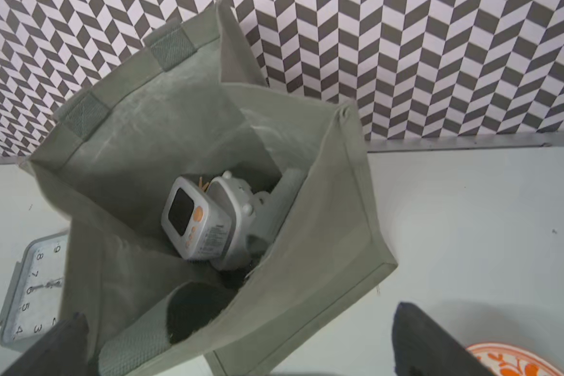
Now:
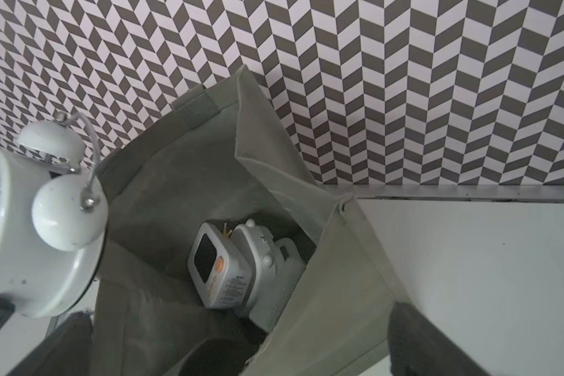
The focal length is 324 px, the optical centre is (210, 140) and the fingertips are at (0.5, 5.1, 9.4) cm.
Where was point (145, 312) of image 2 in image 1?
[122, 257]
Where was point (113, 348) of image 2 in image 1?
[90, 291]
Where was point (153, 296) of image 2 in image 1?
[130, 243]
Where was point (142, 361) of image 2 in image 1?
[121, 305]
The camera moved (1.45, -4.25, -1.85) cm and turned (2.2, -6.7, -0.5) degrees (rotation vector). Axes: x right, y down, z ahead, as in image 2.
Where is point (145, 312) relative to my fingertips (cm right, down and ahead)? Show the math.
Same point in image 1: (122, 257)
Lens distortion: small, but non-square pixels can throw off triangulation
Depth ≈ 28.6 cm
Right of the camera ≈ -5.8 cm
Down from the camera ≈ 14.2 cm
From the fingertips = (right, down, depth) - fingertips = (-5.8, 14.2, 28.6) - (0.5, 5.1, 9.4) = (-6.3, 9.1, 19.2) cm
If I closed now, would that point be between the fingertips? no
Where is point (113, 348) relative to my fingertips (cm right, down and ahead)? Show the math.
Same point in image 1: (90, 291)
Lens distortion: small, but non-square pixels can throw off triangulation
Depth ≈ 24.7 cm
Right of the camera ≈ -7.5 cm
Down from the camera ≈ 14.8 cm
From the fingertips = (right, down, depth) - fingertips = (-7.5, 14.8, 24.7) - (0.5, 5.1, 9.4) = (-8.0, 9.7, 15.3) cm
If I closed now, would that point be between the fingertips? no
